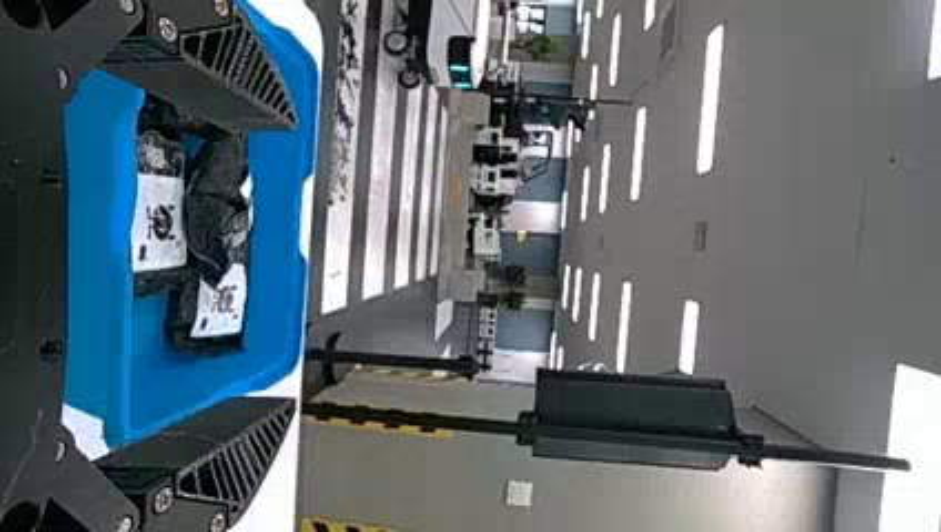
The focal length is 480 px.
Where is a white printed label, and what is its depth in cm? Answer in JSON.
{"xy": [158, 238], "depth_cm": 34.0}
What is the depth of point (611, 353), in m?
7.027
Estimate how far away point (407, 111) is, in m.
4.355
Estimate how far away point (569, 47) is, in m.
11.209
